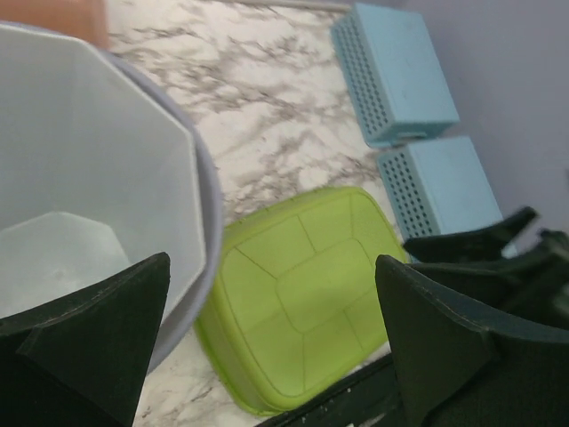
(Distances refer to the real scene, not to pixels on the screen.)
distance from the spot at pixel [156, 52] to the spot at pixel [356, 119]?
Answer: approx 396 millimetres
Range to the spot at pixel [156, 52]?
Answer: The camera is 565 millimetres from the spot at pixel [156, 52].
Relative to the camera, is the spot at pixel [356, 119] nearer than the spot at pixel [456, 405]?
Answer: no
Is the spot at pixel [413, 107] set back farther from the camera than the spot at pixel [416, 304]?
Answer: yes
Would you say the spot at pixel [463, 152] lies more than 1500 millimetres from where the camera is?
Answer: no
